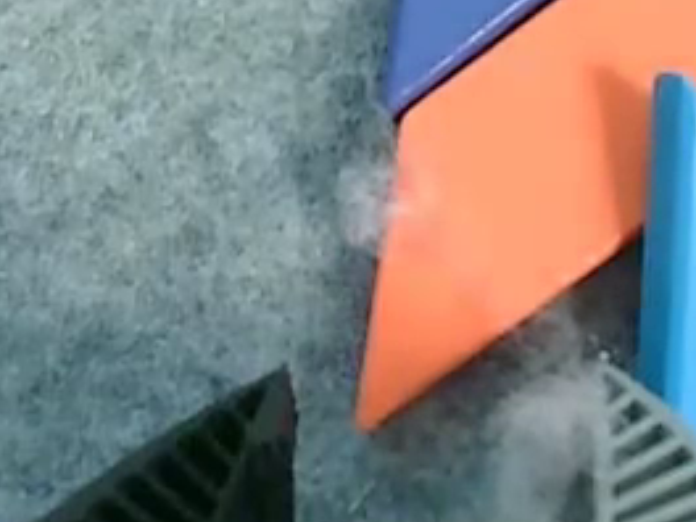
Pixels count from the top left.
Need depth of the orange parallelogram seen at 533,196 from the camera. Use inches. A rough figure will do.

Roughly 5 inches

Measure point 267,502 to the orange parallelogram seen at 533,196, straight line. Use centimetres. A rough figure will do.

Roughly 4 centimetres

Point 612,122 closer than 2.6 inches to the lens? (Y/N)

N

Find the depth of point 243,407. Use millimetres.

Roughly 123 millimetres

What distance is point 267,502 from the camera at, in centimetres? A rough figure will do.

Roughly 12 centimetres

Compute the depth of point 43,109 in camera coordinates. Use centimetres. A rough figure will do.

Roughly 14 centimetres

